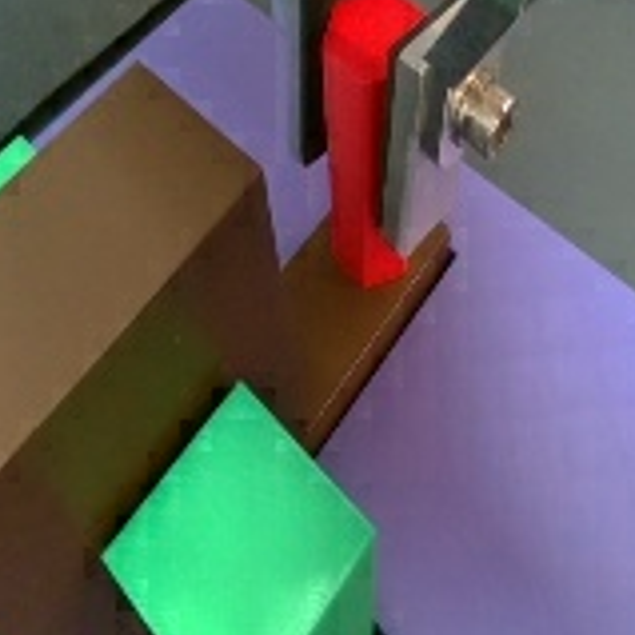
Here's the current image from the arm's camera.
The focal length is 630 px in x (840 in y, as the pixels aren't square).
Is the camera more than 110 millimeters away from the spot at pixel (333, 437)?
Yes.
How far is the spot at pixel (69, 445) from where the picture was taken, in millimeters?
84 millimeters.
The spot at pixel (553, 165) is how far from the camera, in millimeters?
262 millimeters.
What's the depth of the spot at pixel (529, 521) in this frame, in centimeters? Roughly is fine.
15 centimeters.
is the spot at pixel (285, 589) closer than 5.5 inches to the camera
Yes.
